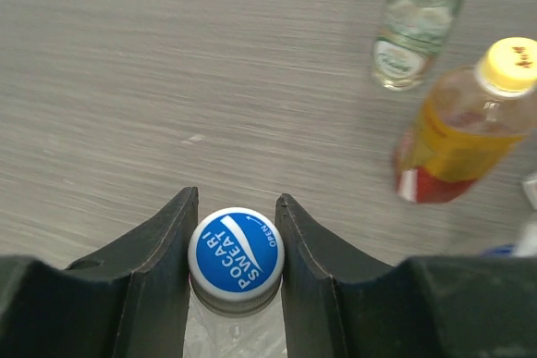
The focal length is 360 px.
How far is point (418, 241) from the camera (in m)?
0.341
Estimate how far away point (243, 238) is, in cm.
11.0
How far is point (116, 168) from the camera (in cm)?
42.9
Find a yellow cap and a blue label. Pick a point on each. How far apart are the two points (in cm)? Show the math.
Yellow cap: at (509, 64), depth ≈ 19.9 cm
Blue label: at (237, 247), depth ≈ 10.8 cm
Offset in the image plane ≈ 16.9 cm
Depth offset = 19.9 - 10.8 = 9.1 cm
Total distance = sqrt(offset in the image plane^2 + depth offset^2) = sqrt(16.9^2 + 9.1^2) = 19.2 cm
